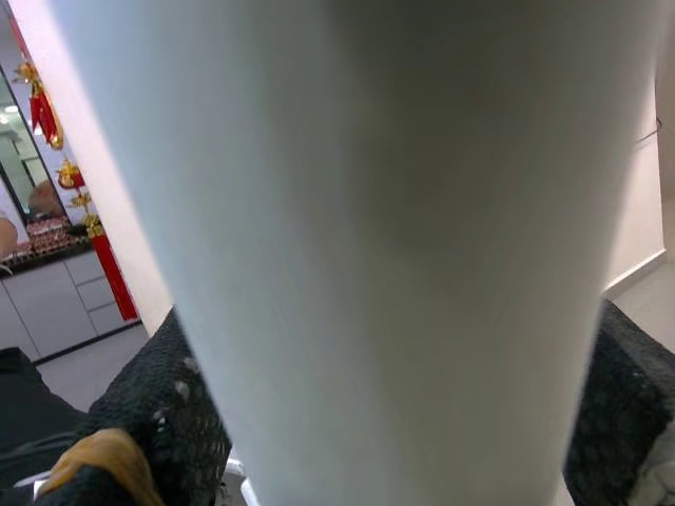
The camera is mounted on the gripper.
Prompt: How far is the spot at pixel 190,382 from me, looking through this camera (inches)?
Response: Approx. 2.6 in

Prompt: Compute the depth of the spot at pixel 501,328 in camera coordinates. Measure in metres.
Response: Approx. 0.050 m

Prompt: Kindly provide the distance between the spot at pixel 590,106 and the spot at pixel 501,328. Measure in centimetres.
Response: Approx. 2.6 cm

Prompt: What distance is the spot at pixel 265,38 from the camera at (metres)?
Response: Approx. 0.041 m

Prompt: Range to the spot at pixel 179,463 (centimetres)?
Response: Approx. 6.3 cm

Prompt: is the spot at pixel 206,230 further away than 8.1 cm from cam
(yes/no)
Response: No

